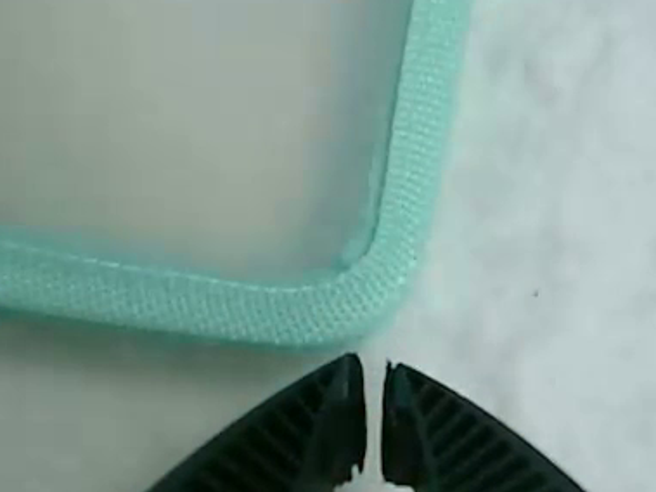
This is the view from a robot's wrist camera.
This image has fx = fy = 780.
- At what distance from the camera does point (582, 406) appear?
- It's 13 cm away.
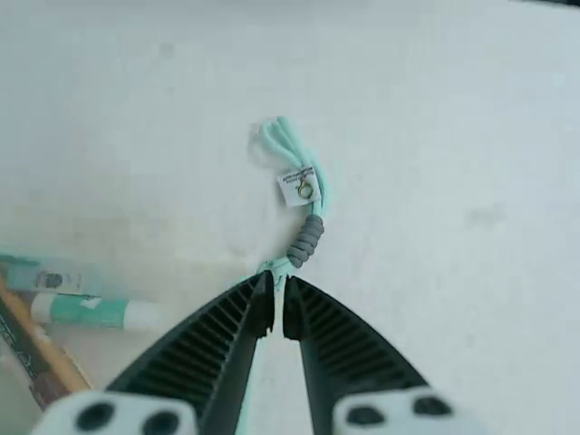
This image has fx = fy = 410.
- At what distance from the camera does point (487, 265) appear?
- It's 31 cm away.
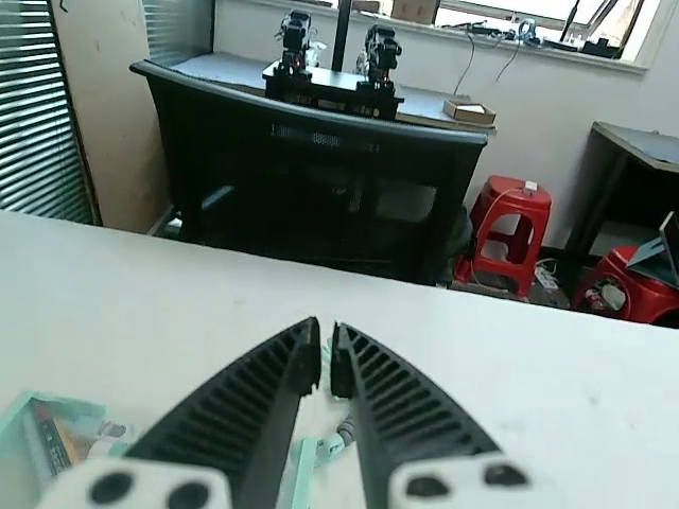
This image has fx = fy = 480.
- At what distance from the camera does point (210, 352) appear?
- It's 42 cm away.
